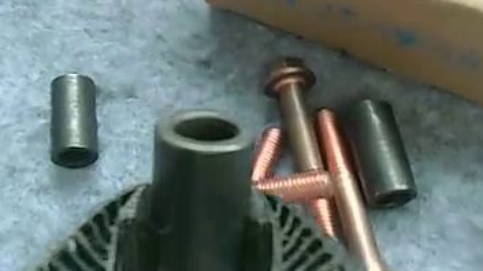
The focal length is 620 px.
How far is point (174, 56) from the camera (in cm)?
26.2
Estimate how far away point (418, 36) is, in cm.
20.8
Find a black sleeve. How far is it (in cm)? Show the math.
Pixel: (196, 175)
Endpoints: (151, 211), (246, 217)
Apparent span = sqrt((246 - 151)**2 + (217 - 211)**2) = 95 px
Real span ~ 1.7 cm
Distance = focal length * real span / apparent span = 620 * 1.7 / 95 = 11.1 cm
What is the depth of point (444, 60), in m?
0.211
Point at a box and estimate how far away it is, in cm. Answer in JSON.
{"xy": [394, 25], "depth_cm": 21.0}
